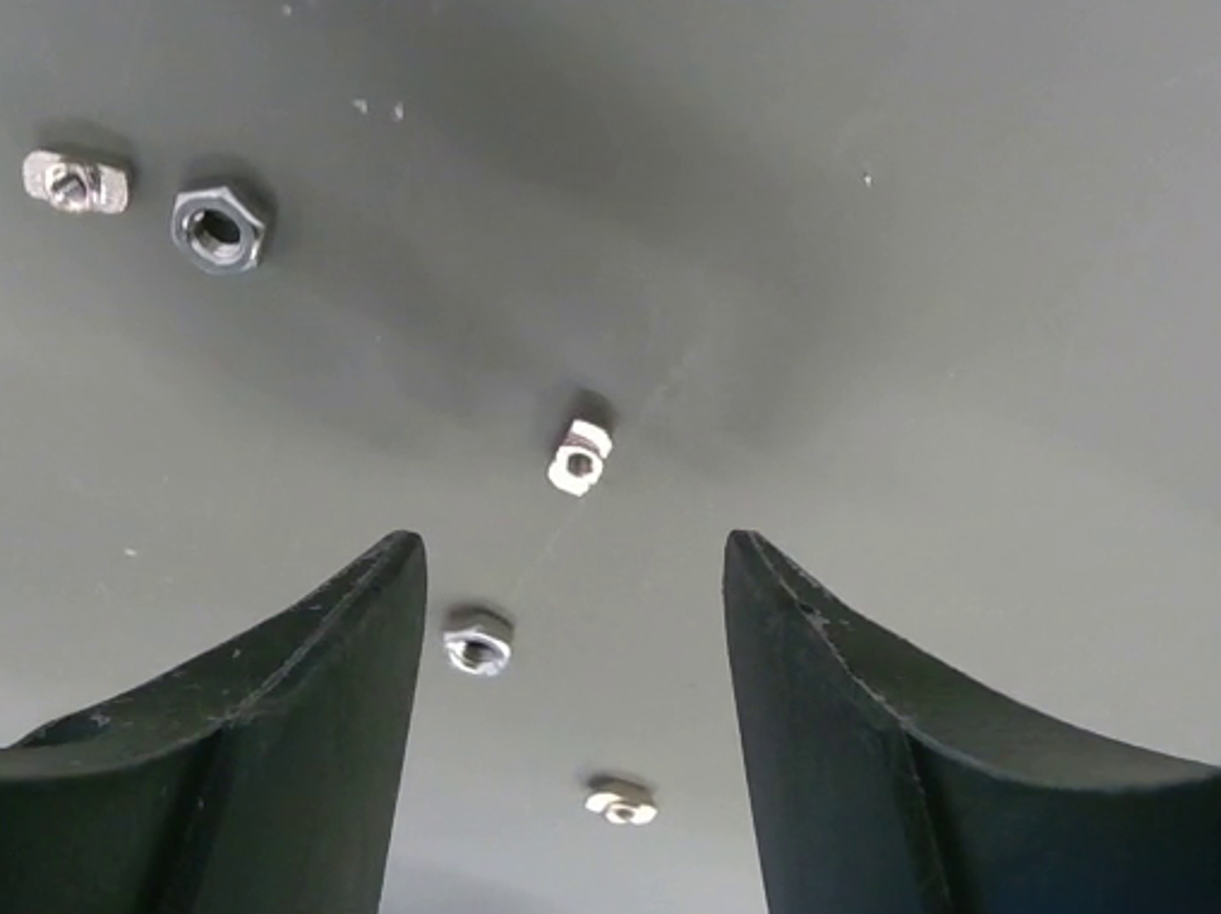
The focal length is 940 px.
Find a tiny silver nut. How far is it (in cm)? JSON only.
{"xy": [478, 634], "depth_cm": 18.7}
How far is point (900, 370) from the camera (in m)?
0.149
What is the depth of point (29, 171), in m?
0.136
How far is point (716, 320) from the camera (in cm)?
14.7
